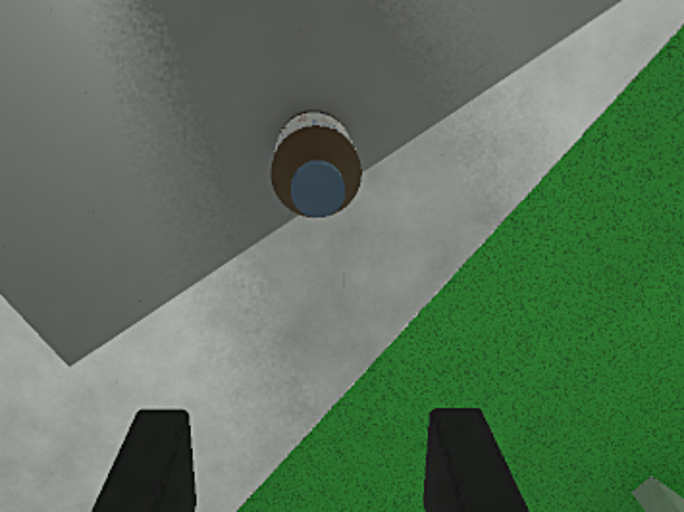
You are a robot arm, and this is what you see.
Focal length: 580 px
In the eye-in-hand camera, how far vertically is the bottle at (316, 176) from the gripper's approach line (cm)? 0.7 cm up
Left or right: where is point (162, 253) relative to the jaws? Left
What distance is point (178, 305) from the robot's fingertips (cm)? Approximately 40.1 cm
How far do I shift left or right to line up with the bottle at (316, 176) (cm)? 0.5 cm to the right
